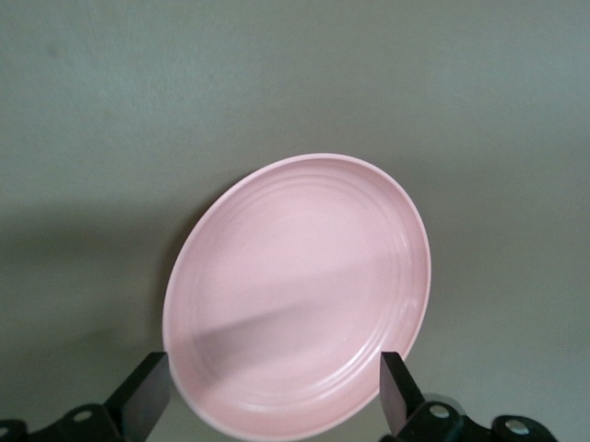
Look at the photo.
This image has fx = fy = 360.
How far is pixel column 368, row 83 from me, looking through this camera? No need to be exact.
0.25m or so.
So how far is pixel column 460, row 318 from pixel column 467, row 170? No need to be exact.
About 0.14m, straight-line.
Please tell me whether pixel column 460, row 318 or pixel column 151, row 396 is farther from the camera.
It would be pixel column 460, row 318.
